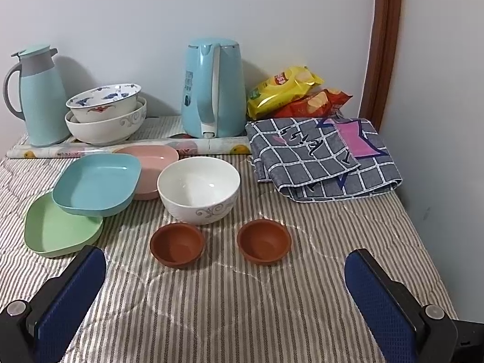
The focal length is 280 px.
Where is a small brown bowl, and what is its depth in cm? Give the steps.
Position in the image: (264, 241)
Edge pixels: (242, 252), (287, 229)
Apparent size = sqrt((287 - 242)**2 + (252 - 229)**2) = 51 px
True size ~ 6.8 cm
Depth = focal length * true size / apparent size = 280 * 6.8 / 51 = 37.3 cm
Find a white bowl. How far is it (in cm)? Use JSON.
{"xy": [197, 189], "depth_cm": 45.9}
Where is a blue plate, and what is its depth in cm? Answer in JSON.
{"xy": [98, 185], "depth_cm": 44.1}
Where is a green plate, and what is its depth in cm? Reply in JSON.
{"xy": [54, 233], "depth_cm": 39.2}
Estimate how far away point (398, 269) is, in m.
0.34
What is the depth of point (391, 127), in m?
0.65
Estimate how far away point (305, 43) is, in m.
0.64
